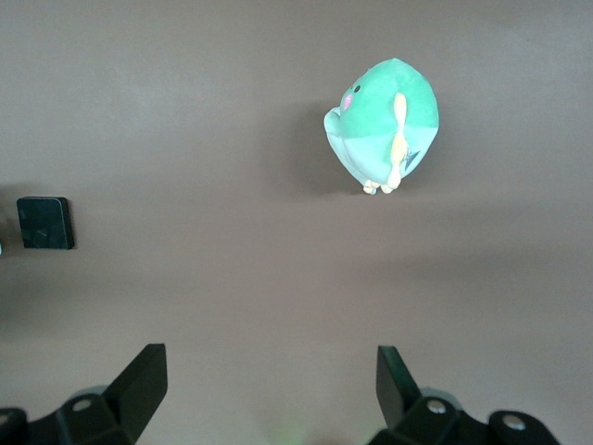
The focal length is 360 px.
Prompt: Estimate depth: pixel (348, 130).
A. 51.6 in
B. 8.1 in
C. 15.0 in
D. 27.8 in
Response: C

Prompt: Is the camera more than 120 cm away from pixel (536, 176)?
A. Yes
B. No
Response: B

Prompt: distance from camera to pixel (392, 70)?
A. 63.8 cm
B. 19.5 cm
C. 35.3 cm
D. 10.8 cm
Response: C

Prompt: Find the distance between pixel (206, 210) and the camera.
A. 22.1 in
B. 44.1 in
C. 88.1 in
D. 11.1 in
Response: A

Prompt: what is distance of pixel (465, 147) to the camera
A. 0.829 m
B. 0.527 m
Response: B

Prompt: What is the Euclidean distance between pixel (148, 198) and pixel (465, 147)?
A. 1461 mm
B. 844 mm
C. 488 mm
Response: C

